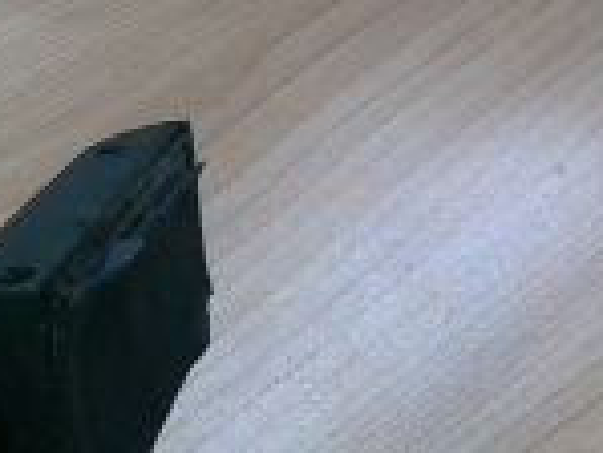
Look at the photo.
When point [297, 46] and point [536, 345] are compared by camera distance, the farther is point [297, 46].
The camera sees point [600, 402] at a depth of 7.3 in.
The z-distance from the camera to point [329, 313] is 7.8 in.
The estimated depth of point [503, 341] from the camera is 7.6 in.
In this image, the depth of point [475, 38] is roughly 9.3 in.
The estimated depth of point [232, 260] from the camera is 8.1 in.
